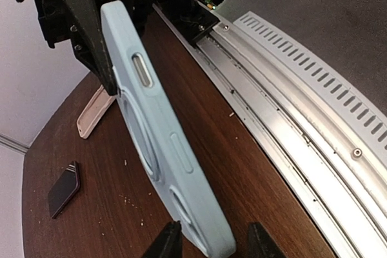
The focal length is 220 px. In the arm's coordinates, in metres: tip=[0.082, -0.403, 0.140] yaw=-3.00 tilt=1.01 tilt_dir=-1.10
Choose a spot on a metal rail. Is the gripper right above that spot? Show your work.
Metal rail: pixel (310, 151)
Spot straight below the gripper: (214, 232)
Error right in the picture: about 0.047 m
Error up in the picture: about 0.075 m
Picture right, in the arm's axes = (cos(yaw), sin(yaw)) = (cos(-3.00), sin(-3.00)) = (-0.990, -0.141)
Picture up, in the arm's axes = (-sin(yaw), cos(yaw)) = (0.141, -0.990)
Move = error right * picture right + error up * picture up = 0.047 * (-0.990, -0.141) + 0.075 * (0.141, -0.990) = (-0.036, -0.081) m
New position = tip + move = (0.082, -0.403) + (-0.036, -0.081) = (0.046, -0.484) m
Length of the move = sqrt((-0.036)^2 + (-0.081)^2) = 0.089 m
Lined up (within 0.02 m)? 0.089 >= 0.02, so no
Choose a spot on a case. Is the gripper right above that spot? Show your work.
Case: pixel (162, 132)
Spot straight below the gripper: (214, 232)
Error right in the picture: about -0.007 m
Error up in the picture: about 0.039 m
Picture right, in the arm's axes = (cos(yaw), sin(yaw)) = (cos(-3.00), sin(-3.00)) = (-0.990, -0.141)
Picture up, in the arm's axes = (-sin(yaw), cos(yaw)) = (0.141, -0.990)
Move = error right * picture right + error up * picture up = -0.007 * (-0.990, -0.141) + 0.039 * (0.141, -0.990) = (0.012, -0.038) m
New position = tip + move = (0.082, -0.403) + (0.012, -0.038) = (0.094, -0.441) m
Length of the move = sqrt(0.012^2 + (-0.038)^2) = 0.040 m
Lined up (within 0.02 m)? 0.040 >= 0.02, so no
